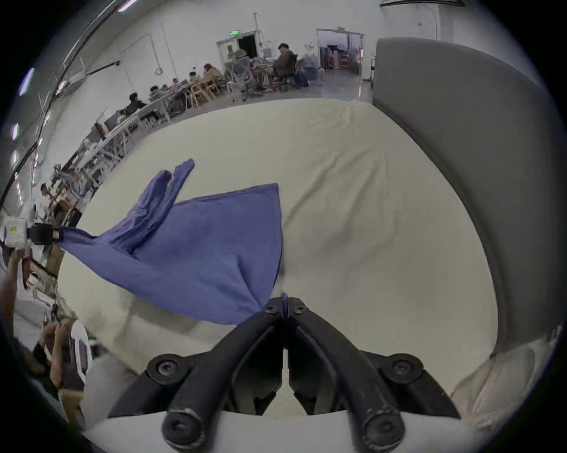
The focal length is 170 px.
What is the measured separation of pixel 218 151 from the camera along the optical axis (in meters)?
0.59

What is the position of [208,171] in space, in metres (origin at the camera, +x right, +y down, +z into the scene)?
(-0.254, -0.186, 0.511)

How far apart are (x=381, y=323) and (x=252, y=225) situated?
324 mm

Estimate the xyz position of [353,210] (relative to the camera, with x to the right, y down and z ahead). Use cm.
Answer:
(15.9, -3.8, 36.2)

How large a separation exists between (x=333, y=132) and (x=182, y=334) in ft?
2.57

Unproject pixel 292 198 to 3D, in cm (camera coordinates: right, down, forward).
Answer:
(2.1, -6.9, 39.9)

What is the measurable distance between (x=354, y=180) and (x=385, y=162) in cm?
17.2

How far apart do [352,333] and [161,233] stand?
1.614 ft

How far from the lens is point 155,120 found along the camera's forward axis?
325.8cm

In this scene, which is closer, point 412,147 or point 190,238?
point 190,238

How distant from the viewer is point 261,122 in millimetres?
719

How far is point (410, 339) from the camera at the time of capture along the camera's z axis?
0.20 m

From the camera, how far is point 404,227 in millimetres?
321

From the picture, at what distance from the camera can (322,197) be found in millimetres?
392

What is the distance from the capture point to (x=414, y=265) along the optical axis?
0.27 meters

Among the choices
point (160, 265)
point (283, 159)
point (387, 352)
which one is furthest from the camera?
point (283, 159)

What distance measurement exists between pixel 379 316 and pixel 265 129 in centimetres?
76.8

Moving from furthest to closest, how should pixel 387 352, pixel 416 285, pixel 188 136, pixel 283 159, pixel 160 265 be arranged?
pixel 188 136 > pixel 283 159 > pixel 160 265 > pixel 416 285 > pixel 387 352

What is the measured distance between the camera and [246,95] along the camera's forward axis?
2904 mm

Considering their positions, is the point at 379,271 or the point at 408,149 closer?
the point at 379,271

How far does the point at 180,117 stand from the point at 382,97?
4479mm

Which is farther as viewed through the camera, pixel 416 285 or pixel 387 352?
pixel 416 285

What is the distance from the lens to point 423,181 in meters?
0.40
